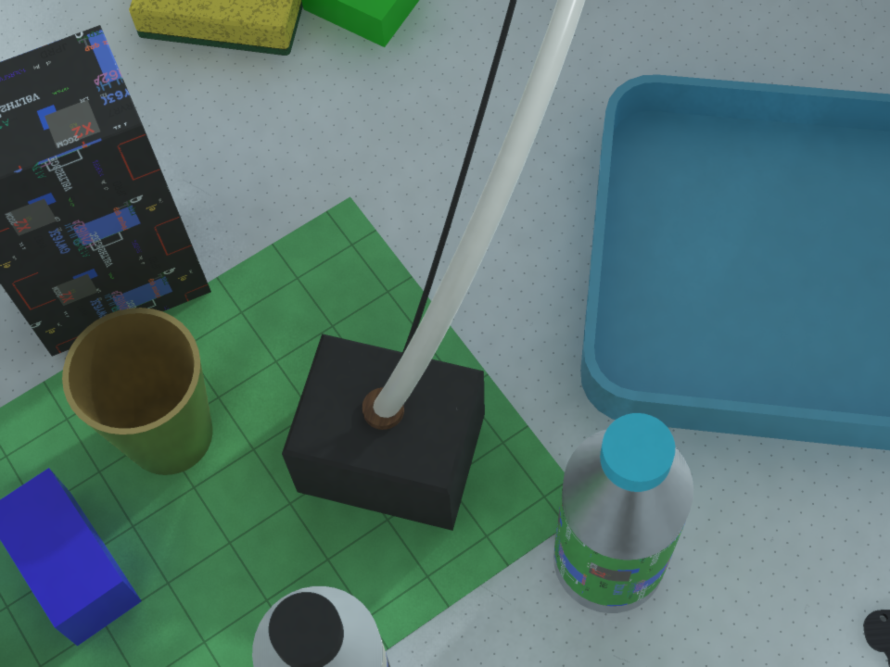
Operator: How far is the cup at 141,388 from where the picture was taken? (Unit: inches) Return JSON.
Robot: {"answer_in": 29.3}
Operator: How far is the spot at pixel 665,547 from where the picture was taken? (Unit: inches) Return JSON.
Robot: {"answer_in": 24.2}
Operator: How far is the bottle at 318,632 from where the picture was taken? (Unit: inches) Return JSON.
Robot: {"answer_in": 22.4}
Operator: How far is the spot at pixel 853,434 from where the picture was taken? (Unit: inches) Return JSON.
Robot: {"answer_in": 28.5}
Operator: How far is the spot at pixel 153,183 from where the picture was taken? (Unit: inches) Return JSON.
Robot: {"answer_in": 26.7}
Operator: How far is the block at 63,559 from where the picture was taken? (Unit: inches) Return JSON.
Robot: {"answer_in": 26.9}
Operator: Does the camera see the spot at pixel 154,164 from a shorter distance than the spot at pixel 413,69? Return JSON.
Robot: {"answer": true}
